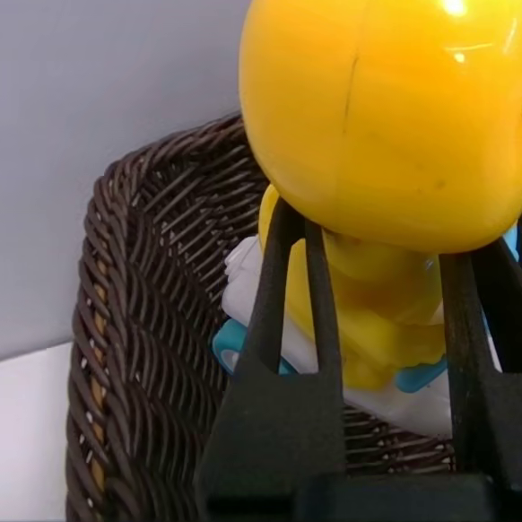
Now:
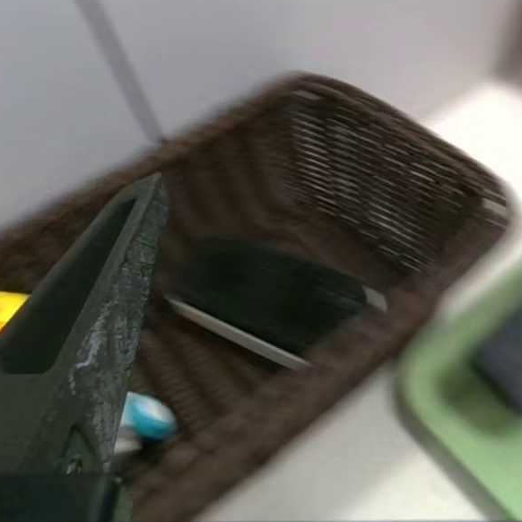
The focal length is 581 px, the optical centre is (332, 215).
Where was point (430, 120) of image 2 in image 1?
out of view
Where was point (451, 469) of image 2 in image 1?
out of view
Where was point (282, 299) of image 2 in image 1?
out of view
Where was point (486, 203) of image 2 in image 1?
out of view
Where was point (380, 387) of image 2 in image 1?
out of view
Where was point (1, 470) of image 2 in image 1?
on the gripper
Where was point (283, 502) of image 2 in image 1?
out of view
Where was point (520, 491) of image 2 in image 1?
out of view
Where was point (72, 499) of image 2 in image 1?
on the gripper
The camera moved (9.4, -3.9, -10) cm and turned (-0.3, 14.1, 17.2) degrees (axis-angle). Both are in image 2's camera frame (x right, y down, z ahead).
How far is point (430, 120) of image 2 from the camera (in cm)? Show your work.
Match in image 1: out of view, so can't triangulate
Estimated depth ≈ 49.9 cm
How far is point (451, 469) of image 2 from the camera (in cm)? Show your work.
Match in image 1: out of view, so can't triangulate
Estimated depth ≈ 29.3 cm
